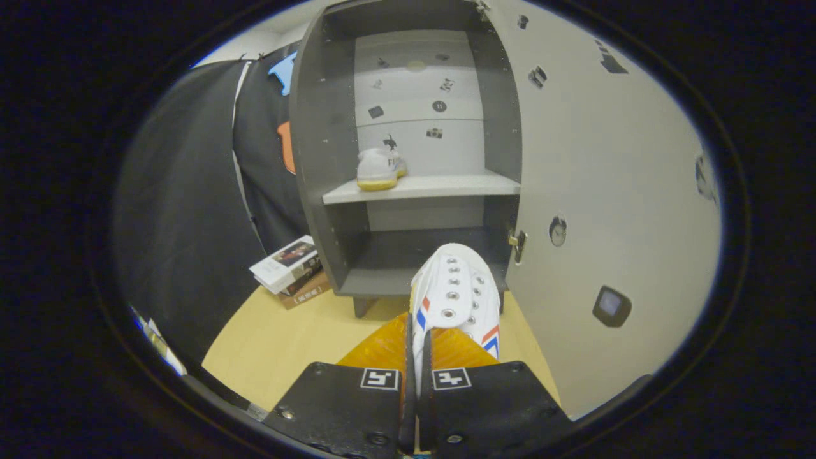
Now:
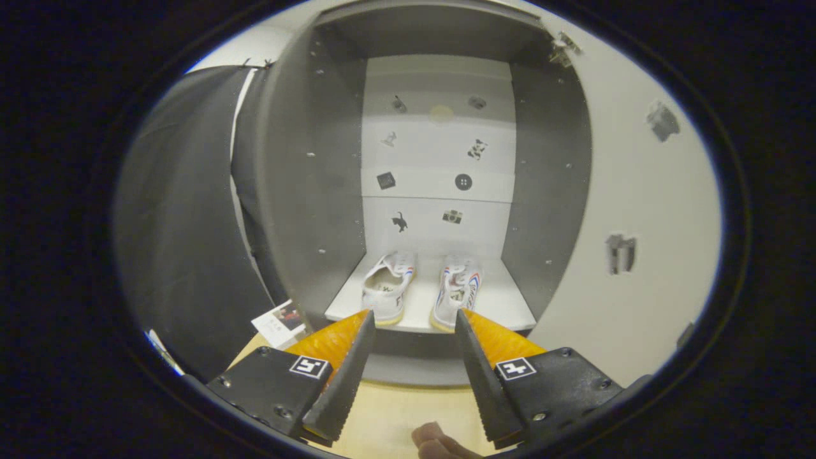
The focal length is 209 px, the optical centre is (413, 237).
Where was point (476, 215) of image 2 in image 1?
[454, 130]
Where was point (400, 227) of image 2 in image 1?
[391, 146]
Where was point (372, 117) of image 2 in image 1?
[362, 73]
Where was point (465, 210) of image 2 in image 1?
[444, 127]
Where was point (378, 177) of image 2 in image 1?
[370, 110]
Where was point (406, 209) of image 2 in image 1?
[394, 131]
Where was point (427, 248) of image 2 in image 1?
[416, 163]
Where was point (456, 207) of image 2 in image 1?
[436, 125]
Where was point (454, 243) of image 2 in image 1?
[439, 153]
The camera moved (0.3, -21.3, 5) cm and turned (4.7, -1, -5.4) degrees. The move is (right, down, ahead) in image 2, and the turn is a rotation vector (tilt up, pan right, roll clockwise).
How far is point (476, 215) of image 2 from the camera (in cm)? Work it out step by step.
Match in image 1: (454, 130)
Lens distortion: too large to triangulate
Depth by eye ≈ 45.4 cm
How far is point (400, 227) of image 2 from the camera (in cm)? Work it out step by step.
Match in image 1: (391, 146)
Lens distortion: too large to triangulate
Depth by eye ≈ 48.7 cm
